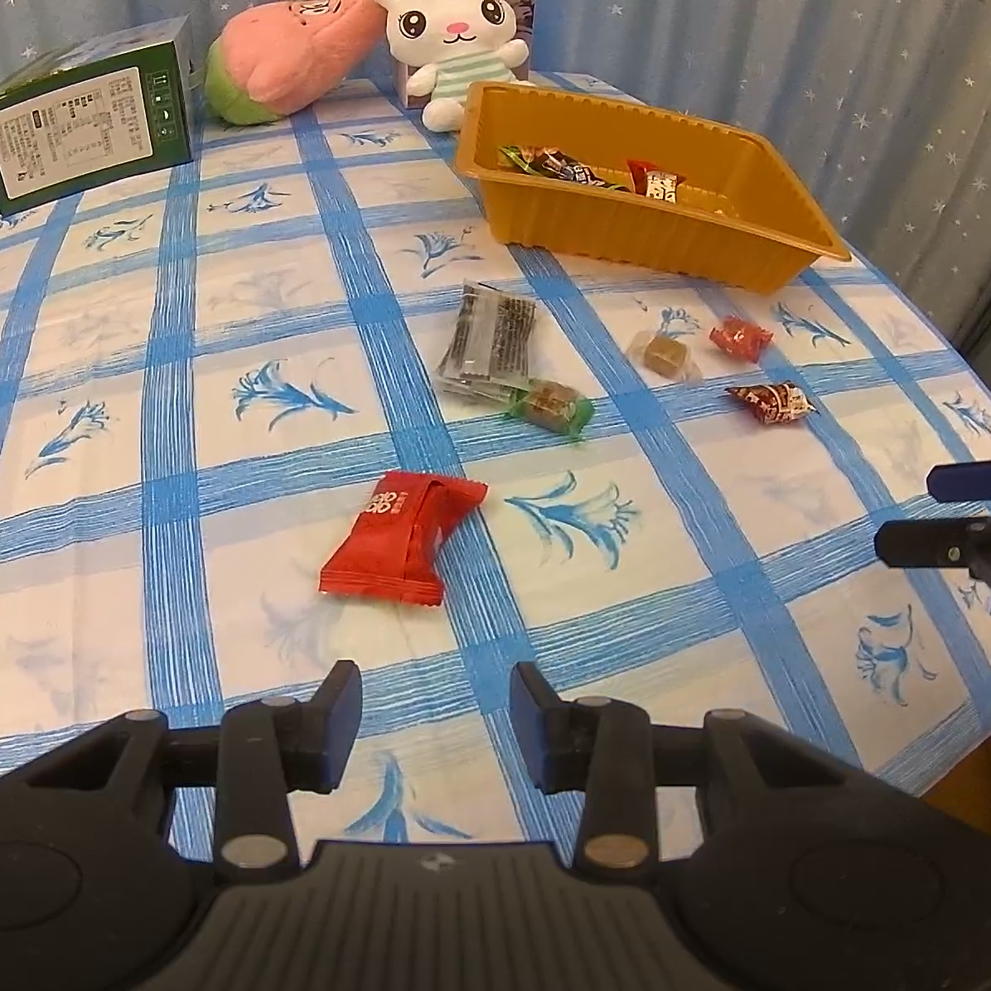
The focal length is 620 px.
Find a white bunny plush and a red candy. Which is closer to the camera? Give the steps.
White bunny plush: pixel (459, 42), depth ≈ 43.7 cm
Red candy: pixel (385, 558), depth ≈ 22.8 cm
Comparison: 22.8 < 43.7
Closer to the camera: red candy
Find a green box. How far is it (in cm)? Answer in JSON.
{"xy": [100, 110], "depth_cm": 39.6}
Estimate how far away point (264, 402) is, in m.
0.300
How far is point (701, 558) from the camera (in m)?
0.258
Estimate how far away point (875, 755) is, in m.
0.202
